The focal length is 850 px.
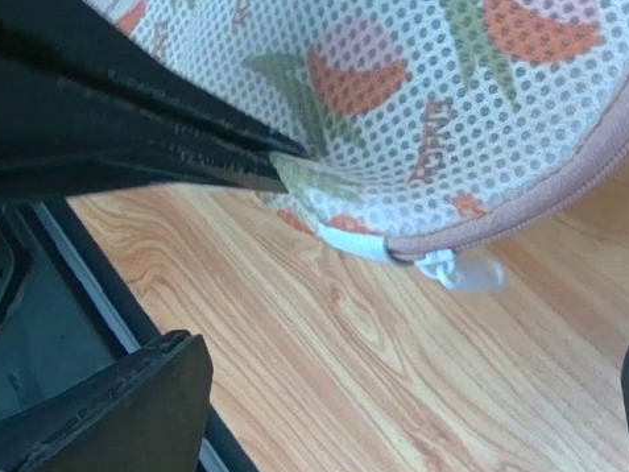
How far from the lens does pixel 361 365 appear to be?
296 millimetres

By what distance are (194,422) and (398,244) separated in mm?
56

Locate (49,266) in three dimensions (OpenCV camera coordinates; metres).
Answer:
(-0.136, 0.016, 0.459)

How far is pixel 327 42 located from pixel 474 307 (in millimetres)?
105

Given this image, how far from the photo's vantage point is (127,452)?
0.380 ft

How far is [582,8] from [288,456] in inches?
8.15

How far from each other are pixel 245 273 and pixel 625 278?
0.545 feet

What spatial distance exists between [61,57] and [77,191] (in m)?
0.05

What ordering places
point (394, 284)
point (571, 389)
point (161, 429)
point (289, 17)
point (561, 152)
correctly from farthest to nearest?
point (394, 284) → point (571, 389) → point (289, 17) → point (561, 152) → point (161, 429)

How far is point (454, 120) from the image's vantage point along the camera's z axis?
17.6 cm

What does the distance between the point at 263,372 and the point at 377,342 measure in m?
0.06

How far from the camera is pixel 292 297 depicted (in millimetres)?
328

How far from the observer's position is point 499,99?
0.17 meters

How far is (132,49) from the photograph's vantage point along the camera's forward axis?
17.3cm

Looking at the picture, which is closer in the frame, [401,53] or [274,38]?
[401,53]

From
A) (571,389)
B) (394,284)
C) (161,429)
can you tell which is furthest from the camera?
(394,284)

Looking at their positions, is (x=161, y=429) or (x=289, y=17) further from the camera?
(x=289, y=17)

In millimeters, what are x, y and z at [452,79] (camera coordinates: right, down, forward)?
(30, -33, 179)

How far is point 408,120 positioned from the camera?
18.4 cm

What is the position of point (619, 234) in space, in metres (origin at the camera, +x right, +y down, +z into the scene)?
(0.087, -0.001, 0.234)

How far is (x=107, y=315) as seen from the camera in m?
0.42

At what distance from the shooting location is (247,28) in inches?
8.63

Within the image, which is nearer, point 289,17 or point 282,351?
point 289,17
